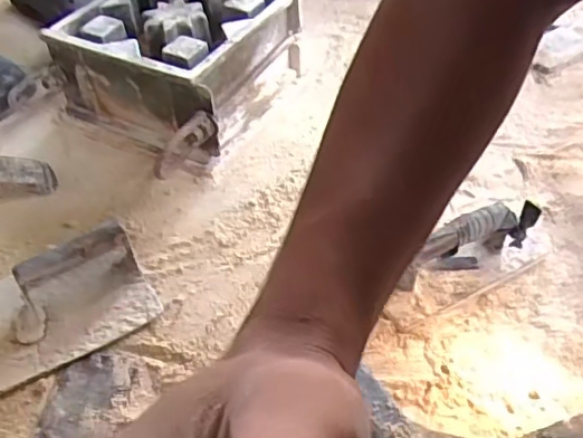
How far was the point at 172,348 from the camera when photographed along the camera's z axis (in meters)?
0.562

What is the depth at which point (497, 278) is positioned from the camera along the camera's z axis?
615mm

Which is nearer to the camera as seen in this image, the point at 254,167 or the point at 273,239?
the point at 273,239

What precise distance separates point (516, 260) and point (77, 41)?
52.4 cm

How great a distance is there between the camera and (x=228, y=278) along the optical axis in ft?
2.023

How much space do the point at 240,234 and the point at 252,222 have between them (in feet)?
0.064

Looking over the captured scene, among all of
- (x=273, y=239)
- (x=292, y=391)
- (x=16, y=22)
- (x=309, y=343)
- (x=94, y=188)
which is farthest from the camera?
(x=16, y=22)

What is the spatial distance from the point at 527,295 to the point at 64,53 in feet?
1.851

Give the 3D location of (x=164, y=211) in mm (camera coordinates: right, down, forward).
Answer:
(-142, -8, 692)

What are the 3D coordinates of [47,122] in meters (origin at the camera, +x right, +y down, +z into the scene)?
(-0.310, -0.123, 0.784)

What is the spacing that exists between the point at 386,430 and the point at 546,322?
0.901 ft

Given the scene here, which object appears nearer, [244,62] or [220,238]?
[220,238]

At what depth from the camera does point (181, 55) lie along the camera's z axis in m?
0.669

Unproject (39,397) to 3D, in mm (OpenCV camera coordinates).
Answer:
(-219, 155, 531)

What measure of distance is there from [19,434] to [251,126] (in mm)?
426

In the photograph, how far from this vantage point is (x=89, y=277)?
2.005ft

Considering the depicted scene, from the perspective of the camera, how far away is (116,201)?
2.300 feet

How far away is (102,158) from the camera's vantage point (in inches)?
29.33

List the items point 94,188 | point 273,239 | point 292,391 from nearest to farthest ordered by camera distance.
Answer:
point 292,391 < point 273,239 < point 94,188

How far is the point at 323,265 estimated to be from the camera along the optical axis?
20.5 centimetres

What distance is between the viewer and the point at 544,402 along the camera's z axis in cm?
53.0

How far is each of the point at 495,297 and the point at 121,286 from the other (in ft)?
1.190

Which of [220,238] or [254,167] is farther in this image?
[254,167]
